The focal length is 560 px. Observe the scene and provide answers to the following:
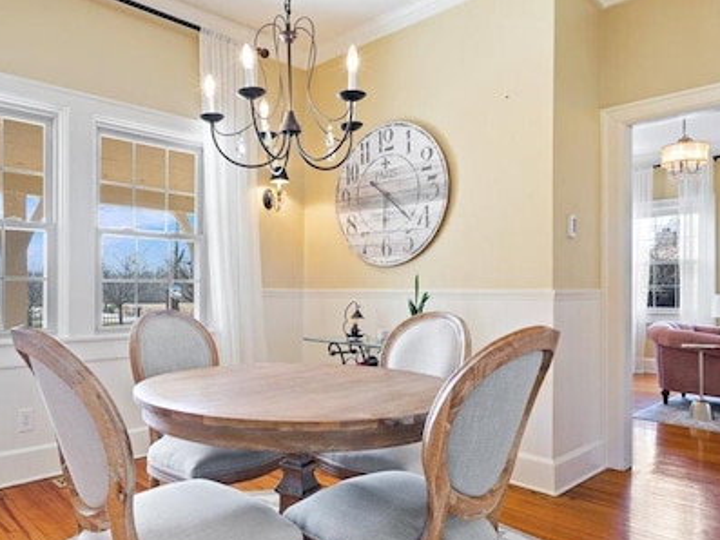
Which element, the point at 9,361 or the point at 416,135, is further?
the point at 416,135

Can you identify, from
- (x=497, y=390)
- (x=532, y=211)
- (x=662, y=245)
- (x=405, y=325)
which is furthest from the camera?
(x=662, y=245)

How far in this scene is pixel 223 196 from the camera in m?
3.72

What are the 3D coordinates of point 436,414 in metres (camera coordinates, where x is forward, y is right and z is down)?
(1.32, 0.17, 0.33)

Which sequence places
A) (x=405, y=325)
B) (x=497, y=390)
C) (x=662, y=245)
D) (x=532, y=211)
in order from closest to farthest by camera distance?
(x=497, y=390)
(x=405, y=325)
(x=532, y=211)
(x=662, y=245)

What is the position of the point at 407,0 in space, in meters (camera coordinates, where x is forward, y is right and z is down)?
(3.68, 0.28, -1.73)

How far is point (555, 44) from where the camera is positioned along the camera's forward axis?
3.19m

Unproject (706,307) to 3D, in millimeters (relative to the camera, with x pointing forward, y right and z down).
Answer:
(7384, 4124, 452)

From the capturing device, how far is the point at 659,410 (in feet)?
17.8

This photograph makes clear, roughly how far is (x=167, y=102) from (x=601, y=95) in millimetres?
2705

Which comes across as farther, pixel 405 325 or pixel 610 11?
pixel 610 11

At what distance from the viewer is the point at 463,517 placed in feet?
4.67

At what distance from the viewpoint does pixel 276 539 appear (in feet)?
4.63

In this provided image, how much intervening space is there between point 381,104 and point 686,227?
211 inches

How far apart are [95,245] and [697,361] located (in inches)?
204

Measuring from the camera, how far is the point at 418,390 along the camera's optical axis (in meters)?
1.84

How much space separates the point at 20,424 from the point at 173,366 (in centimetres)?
111

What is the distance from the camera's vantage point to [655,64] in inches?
137

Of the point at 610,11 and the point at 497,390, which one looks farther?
the point at 610,11

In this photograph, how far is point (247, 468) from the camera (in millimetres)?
2041

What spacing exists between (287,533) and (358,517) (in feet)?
0.65

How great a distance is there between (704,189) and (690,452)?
14.8 ft

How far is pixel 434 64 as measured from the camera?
3675 mm
